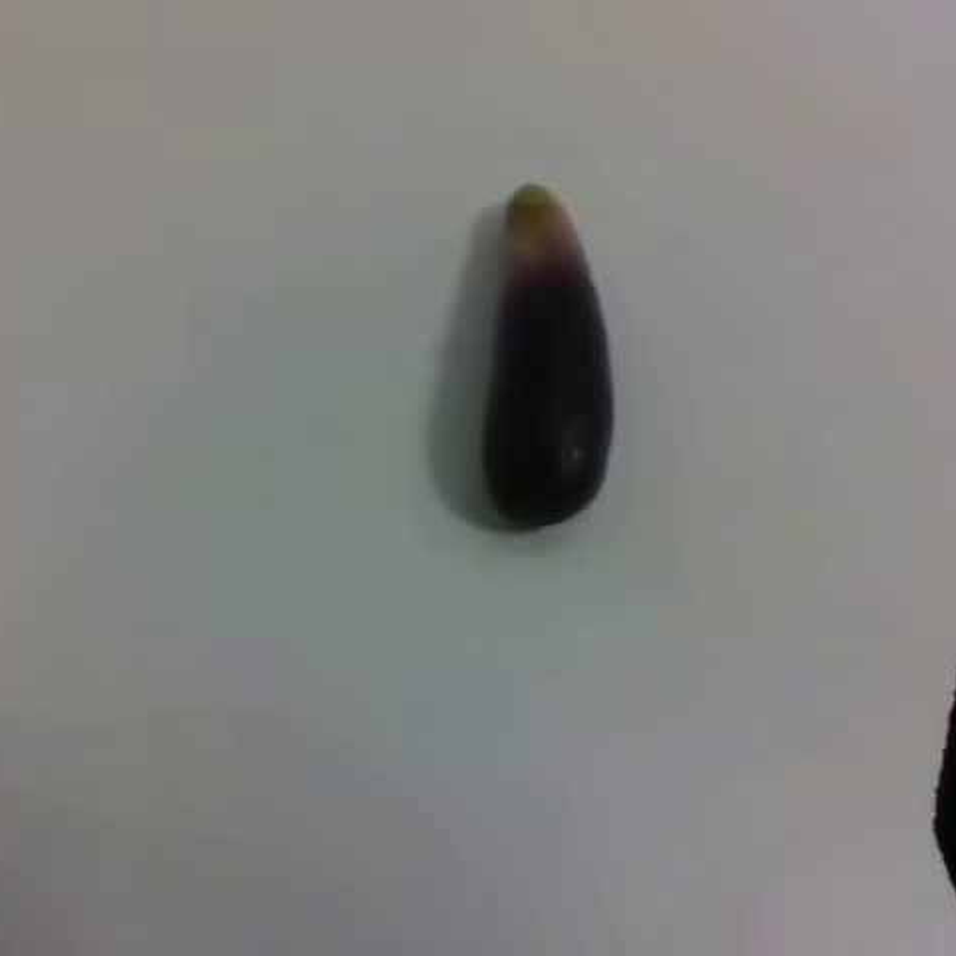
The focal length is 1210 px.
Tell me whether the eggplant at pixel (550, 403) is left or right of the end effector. right
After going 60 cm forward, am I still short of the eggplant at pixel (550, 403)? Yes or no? No.
